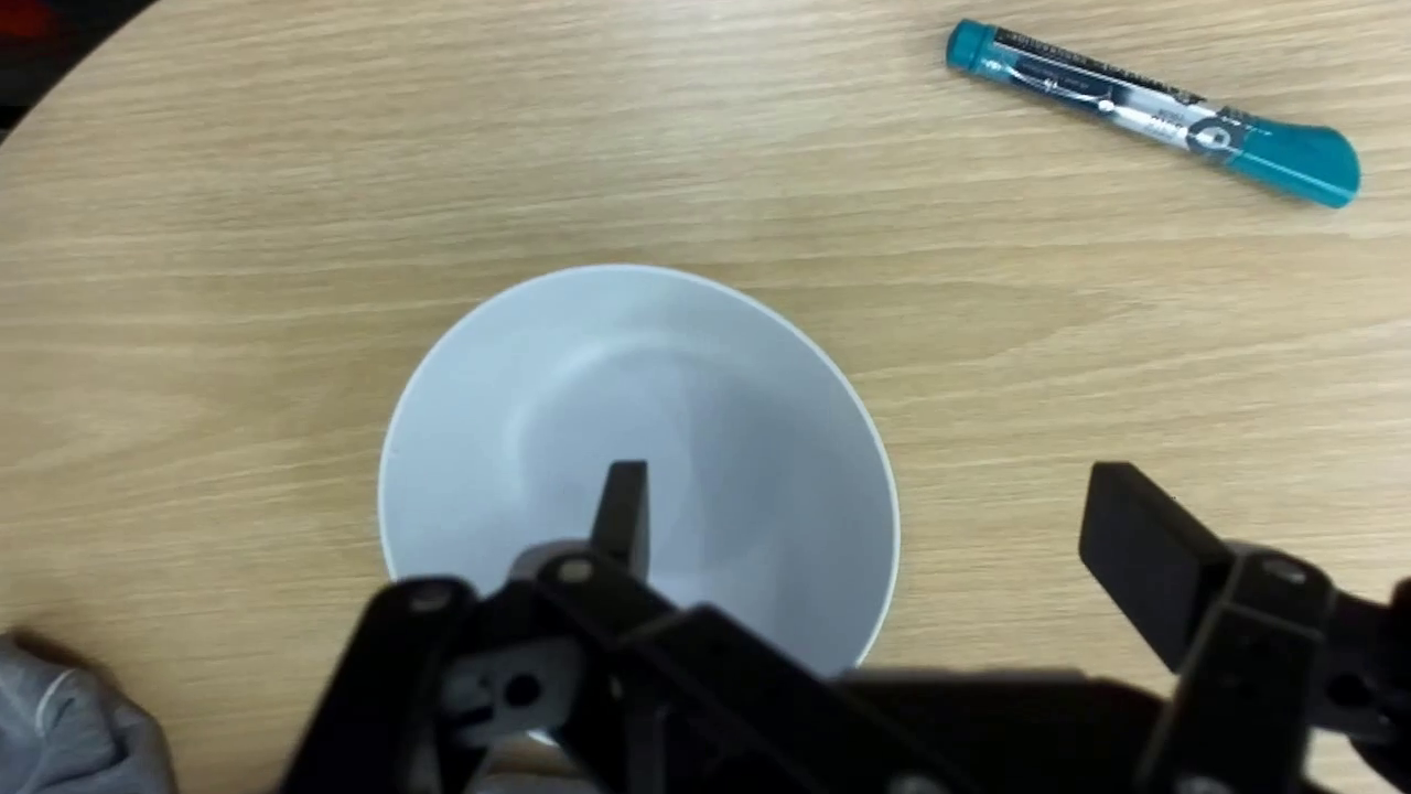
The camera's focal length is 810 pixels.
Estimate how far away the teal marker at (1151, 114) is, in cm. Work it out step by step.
Actual span ≈ 13.9 cm
Edges: (945, 51), (1362, 178)
Span in the image = √((1362 - 945)² + (178 - 51)²) = 436 px
Depth = focal length × actual span / span in the image = 810 × 13.9 / 436 = 25.8 cm
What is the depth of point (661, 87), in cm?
29.2
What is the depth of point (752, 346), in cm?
27.8
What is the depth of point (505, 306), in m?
0.24
